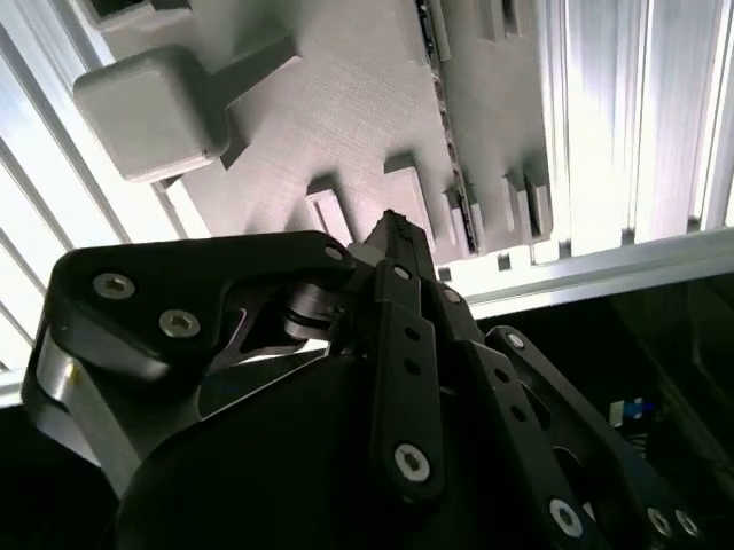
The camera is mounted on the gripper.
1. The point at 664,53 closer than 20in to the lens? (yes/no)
Yes.
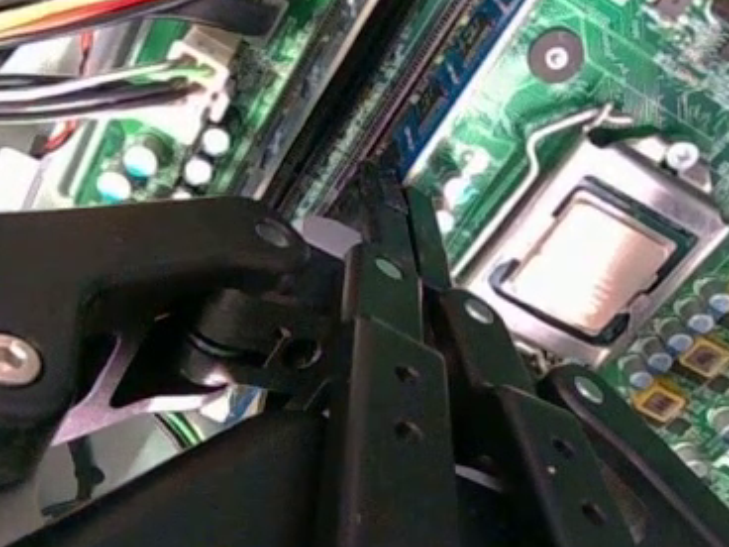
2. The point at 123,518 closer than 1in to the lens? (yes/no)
No.
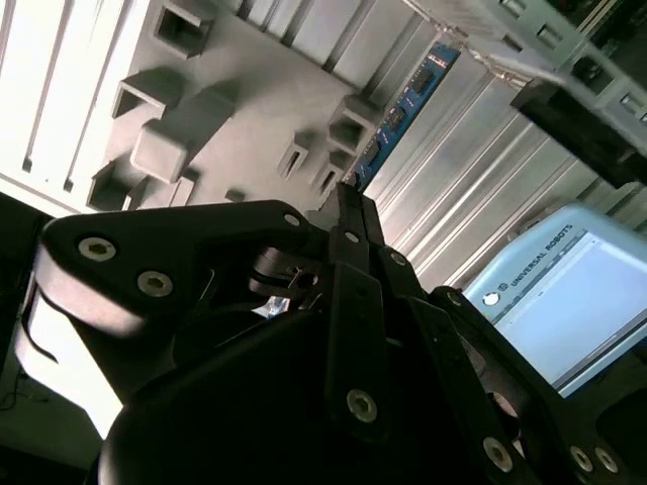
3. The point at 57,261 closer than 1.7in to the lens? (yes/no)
No.
